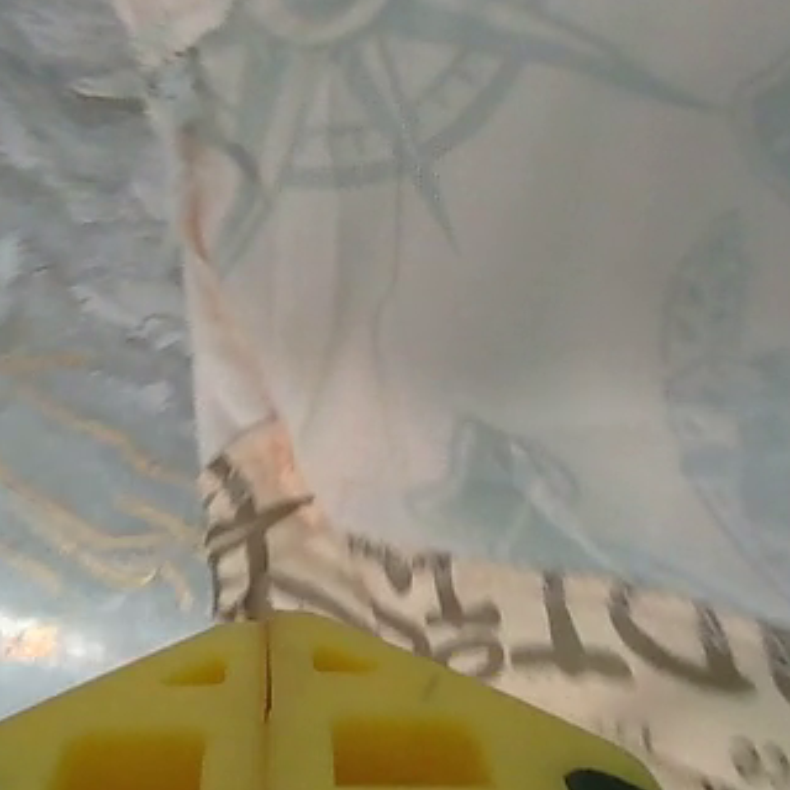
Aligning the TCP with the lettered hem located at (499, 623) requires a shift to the right.
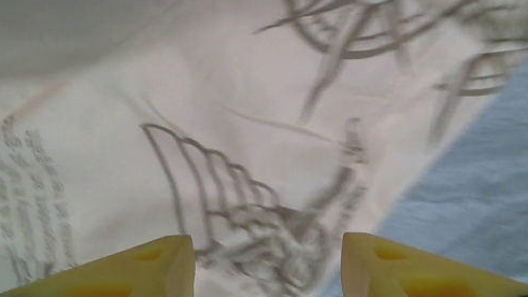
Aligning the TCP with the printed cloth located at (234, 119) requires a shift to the left.
